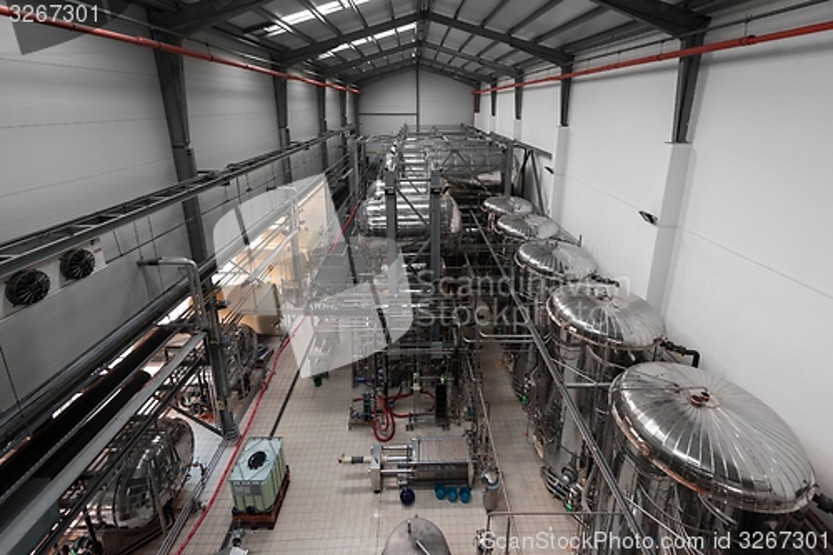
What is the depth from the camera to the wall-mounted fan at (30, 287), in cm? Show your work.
Opposite edges: (5, 287), (50, 287)
Real span across the line of sight ≈ 37.8 cm
Span in the image = 50 - 5 = 45 px
Focal length ≈ 440 px
Depth = focal length · real span / span in the image = 440 · 37.8 / 45 = 369.6 cm
